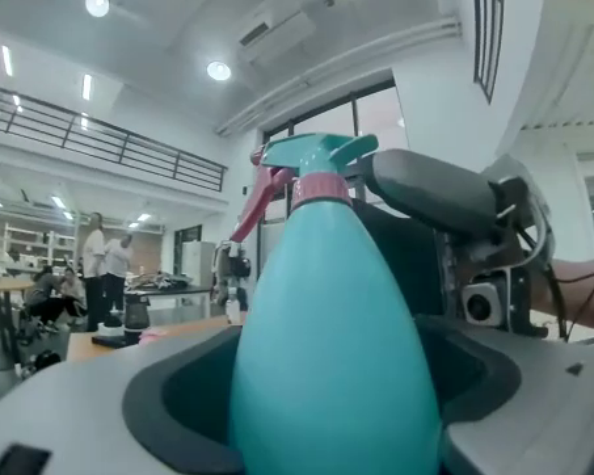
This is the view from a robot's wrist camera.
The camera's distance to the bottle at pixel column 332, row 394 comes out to 4.7 cm.
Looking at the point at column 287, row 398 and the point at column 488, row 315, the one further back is the point at column 488, row 315.
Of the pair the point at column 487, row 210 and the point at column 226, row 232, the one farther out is the point at column 226, row 232.
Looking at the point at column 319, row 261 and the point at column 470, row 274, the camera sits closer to the point at column 319, row 261.
